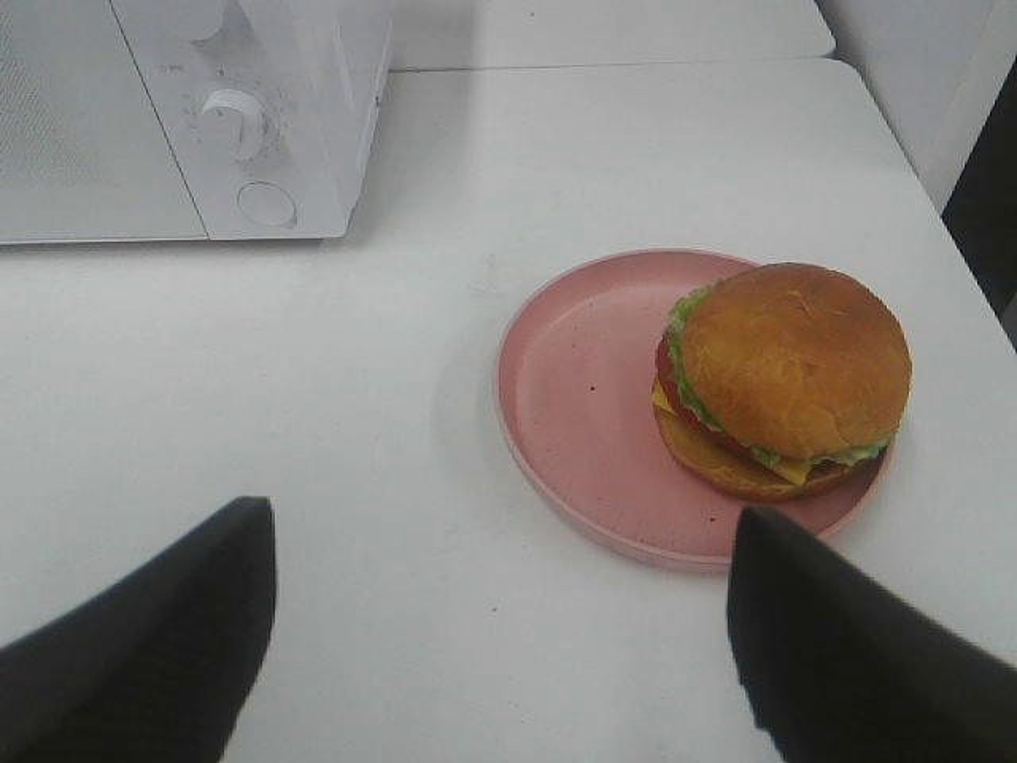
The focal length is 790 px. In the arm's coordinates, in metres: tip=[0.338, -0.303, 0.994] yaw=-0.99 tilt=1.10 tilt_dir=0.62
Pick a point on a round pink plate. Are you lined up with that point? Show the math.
Round pink plate: pixel (580, 398)
Where the gripper would land if it went straight down: below the image
Error right in the image ≈ 0.025 m
Error up in the image ≈ 0.208 m
Image right, in the arm's axes = (cos(yaw), sin(yaw)) = (cos(-0.99), sin(-0.99)) = (0.549, -0.836)
Image up, in the arm's axes = (-sin(yaw), cos(yaw)) = (0.836, 0.549)
Move = error right · image right + error up · image up = 0.025 · (0.549, -0.836) + 0.208 · (0.836, 0.549) = (0.188, 0.093) m
Target = tip + move = (0.338, -0.303) + (0.188, 0.093) = (0.526, -0.210) m
Distance to move = √(0.188² + 0.093²) = 0.210 m
Lined up (within 0.02 m)? 0.210 ≥ 0.02, so no
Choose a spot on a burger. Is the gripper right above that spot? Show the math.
Burger: pixel (787, 379)
Where the gripper would land if it went straight down: below the image
Error right in the image ≈ 0.106 m
Error up in the image ≈ 0.153 m
Image right, in the arm's axes = (cos(yaw), sin(yaw)) = (cos(-0.99), sin(-0.99)) = (0.549, -0.836)
Image up, in the arm's axes = (-sin(yaw), cos(yaw)) = (0.836, 0.549)
Move = error right · image right + error up · image up = 0.106 · (0.549, -0.836) + 0.153 · (0.836, 0.549) = (0.186, -0.005) m
Target = tip + move = (0.338, -0.303) + (0.186, -0.005) = (0.524, -0.308) m
Distance to move = √(0.186² + (-0.005)²) = 0.186 m
Lined up (within 0.02 m)? 0.186 ≥ 0.02, so no
